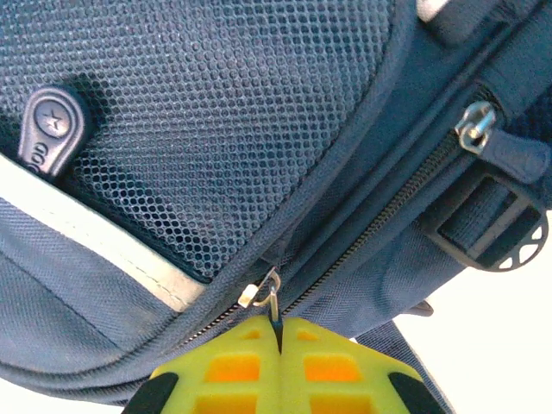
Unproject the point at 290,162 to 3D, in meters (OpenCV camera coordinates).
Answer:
(0.004, -0.014, 0.097)

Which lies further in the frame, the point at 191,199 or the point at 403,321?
the point at 403,321

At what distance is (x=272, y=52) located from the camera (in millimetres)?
90

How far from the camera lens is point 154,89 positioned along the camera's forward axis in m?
0.10

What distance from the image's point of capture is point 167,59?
9.4 centimetres

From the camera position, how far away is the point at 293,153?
0.10 meters

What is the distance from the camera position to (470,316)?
0.592 feet

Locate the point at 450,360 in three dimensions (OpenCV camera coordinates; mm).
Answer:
(95, 82, 184)

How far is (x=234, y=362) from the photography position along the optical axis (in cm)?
7.1

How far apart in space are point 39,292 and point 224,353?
83 mm

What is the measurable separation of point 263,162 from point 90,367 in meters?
0.09

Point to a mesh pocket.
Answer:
[216, 112]

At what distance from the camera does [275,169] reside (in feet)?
0.32

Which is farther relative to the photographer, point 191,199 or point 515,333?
point 515,333

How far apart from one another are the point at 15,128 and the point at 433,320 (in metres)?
0.20

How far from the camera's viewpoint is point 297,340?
0.08 meters

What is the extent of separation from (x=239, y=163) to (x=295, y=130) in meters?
0.02

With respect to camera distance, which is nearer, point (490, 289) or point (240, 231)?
point (240, 231)
